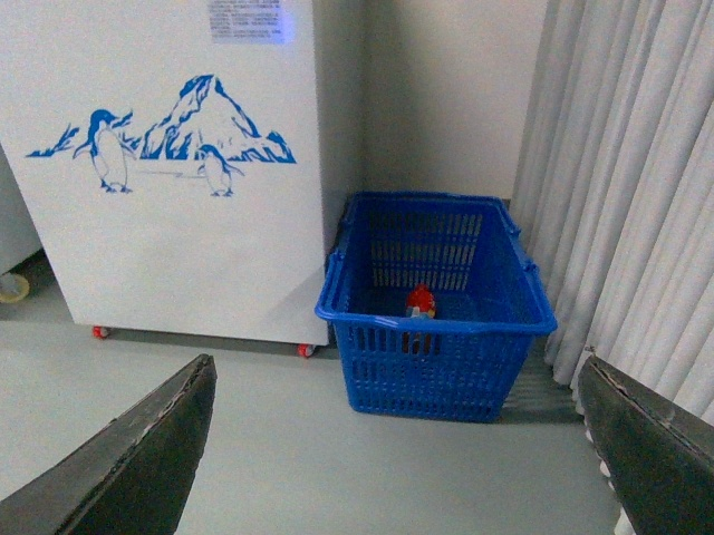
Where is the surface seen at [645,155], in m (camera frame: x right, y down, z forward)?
(0.370, -0.151, 0.565)

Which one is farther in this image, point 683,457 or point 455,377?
point 455,377

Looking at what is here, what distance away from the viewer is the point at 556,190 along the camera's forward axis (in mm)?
840

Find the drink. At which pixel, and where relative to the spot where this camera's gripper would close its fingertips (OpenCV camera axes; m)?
(421, 302), offset (0.130, 0.042, 0.858)

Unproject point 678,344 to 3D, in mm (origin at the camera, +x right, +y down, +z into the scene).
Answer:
(374, 84, 512)

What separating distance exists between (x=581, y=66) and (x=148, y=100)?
2.218 feet

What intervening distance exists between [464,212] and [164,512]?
3.059 ft

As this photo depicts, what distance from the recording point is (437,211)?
38.13 inches

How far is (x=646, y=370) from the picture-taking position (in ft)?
1.87

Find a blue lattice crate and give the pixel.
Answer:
(435, 334)

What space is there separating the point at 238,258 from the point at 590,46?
65.9 centimetres

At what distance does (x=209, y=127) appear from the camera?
0.65 meters

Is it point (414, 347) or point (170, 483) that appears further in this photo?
point (414, 347)

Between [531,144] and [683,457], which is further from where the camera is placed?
[531,144]

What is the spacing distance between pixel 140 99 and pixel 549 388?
850mm

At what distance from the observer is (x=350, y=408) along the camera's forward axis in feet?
2.67

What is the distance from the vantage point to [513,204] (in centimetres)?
111.6

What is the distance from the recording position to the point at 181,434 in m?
0.08

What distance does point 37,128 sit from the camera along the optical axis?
0.67 m
